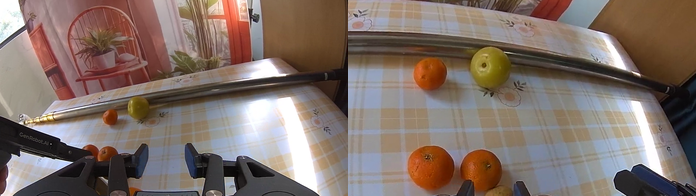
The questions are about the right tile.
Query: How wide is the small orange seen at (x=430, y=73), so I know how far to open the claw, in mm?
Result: 36
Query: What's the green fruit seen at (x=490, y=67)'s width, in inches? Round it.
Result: 2
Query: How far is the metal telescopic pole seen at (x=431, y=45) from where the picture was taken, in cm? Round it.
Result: 27
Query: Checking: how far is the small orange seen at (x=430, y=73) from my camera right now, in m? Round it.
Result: 0.24
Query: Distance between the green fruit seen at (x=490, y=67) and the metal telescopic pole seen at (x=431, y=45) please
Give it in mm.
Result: 75
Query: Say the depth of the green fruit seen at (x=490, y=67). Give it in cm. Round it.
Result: 26
